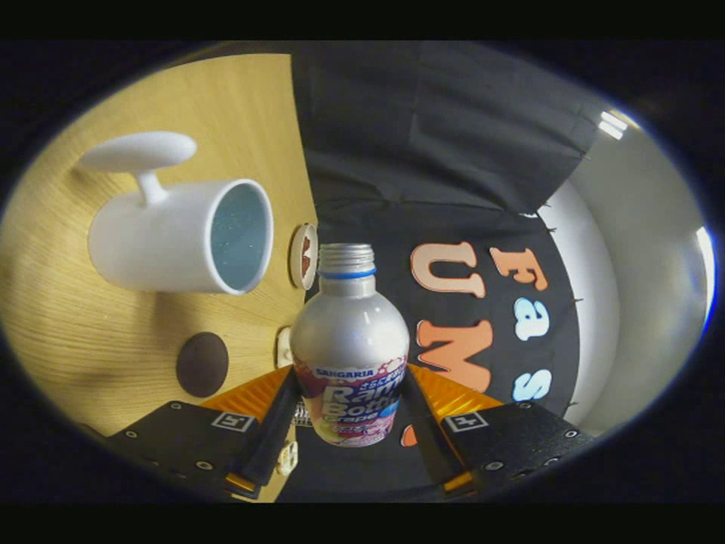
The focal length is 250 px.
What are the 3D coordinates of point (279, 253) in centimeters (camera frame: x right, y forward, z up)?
(-16.1, 46.5, 4.3)

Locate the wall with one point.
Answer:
(429, 136)

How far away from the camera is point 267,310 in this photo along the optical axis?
41.0 cm

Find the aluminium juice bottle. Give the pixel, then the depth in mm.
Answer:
[350,340], 102 mm

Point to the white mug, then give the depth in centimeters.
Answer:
[172,234], 6.0 centimeters

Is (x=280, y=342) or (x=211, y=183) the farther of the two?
(x=280, y=342)

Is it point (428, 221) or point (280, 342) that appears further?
point (428, 221)

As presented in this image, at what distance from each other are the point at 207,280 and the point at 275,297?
15.95 inches

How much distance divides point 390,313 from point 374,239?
877 mm

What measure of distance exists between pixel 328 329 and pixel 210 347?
199mm

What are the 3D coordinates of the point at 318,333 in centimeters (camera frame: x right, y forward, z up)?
(-1.9, 10.5, -3.1)

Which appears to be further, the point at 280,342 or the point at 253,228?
the point at 280,342

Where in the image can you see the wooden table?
(81, 332)

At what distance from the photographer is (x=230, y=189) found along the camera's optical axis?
0.239ft

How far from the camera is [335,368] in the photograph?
102 mm

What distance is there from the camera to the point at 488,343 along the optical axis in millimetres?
789

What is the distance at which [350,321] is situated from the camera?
0.106 metres

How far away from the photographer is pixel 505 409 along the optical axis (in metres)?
0.074

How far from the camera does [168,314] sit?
152 millimetres

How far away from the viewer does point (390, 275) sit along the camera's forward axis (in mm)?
918

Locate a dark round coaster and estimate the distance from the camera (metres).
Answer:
[202,364], 0.199 metres

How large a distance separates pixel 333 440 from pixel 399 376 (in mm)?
72
